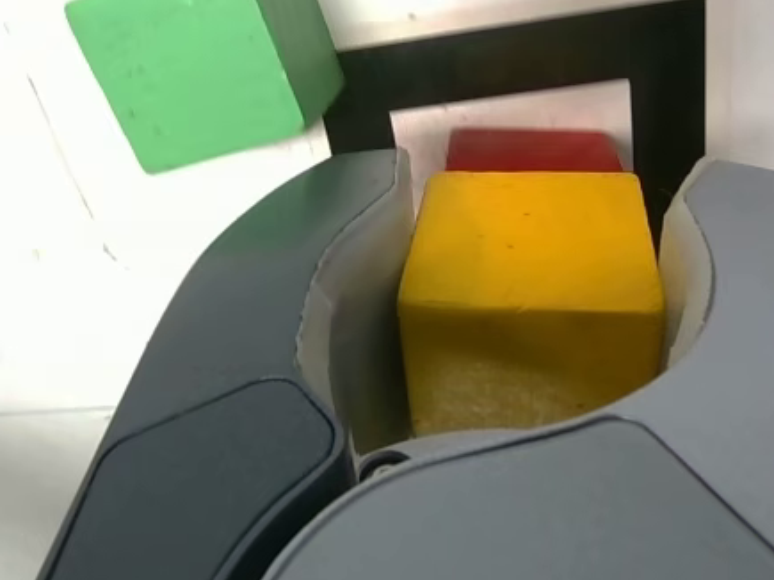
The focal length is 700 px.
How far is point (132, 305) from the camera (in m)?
0.221
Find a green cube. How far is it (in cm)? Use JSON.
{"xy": [209, 50], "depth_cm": 13.9}
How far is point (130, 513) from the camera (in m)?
0.064
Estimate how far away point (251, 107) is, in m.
0.143
